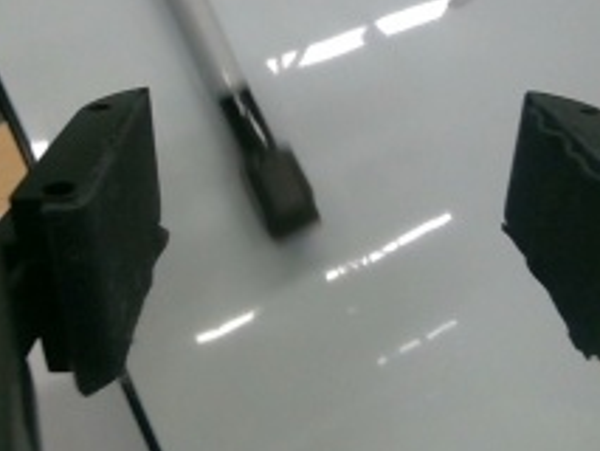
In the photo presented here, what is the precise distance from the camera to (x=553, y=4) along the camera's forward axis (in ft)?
0.714

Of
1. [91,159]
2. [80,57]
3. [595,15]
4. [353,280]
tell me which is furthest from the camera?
[595,15]

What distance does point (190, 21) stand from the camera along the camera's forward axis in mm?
178

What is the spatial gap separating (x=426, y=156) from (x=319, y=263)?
0.169 feet

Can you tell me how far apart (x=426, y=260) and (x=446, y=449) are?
6.3cm

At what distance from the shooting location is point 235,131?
0.598ft

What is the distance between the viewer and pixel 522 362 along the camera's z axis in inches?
8.49

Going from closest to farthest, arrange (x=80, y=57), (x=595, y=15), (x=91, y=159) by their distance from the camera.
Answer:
(x=91, y=159), (x=80, y=57), (x=595, y=15)

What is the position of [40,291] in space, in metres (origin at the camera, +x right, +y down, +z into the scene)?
(-0.035, 0.009, 0.083)

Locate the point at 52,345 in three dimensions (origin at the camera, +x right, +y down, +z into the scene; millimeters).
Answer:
(-35, 17, 87)

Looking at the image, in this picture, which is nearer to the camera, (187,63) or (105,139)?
(105,139)

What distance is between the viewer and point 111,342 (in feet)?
0.288

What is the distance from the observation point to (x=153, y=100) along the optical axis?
0.177 metres

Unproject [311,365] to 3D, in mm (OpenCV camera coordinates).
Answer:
(3, 43, 193)

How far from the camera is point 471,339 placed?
0.688ft

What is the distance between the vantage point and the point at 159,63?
17.7cm

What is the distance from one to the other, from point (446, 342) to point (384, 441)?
38 millimetres

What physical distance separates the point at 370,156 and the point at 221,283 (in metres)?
0.062

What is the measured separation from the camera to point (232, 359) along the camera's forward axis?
0.185 m

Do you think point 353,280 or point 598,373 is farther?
point 598,373

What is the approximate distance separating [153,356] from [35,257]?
0.102m

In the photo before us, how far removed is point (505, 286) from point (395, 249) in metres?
0.044
